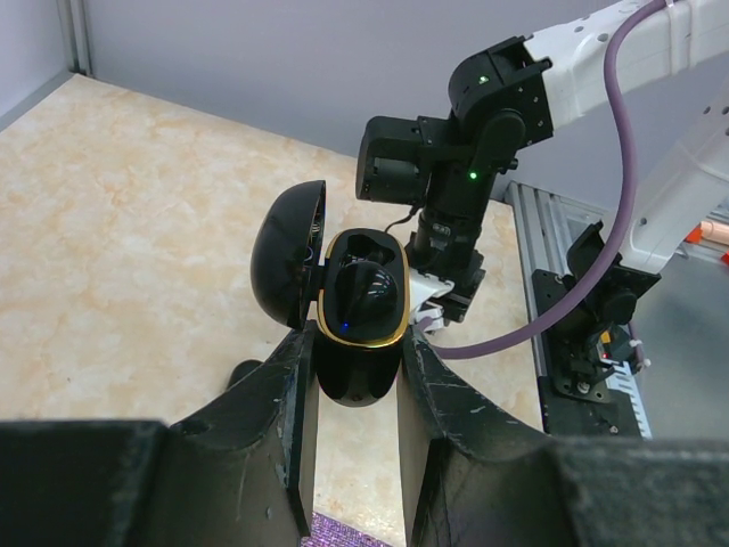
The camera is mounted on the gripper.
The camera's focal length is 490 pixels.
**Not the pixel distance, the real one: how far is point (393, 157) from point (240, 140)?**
about 39.4 cm

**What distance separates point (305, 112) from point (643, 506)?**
about 82.3 cm

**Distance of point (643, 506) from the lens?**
about 3.1 cm

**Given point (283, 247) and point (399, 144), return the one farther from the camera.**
point (399, 144)

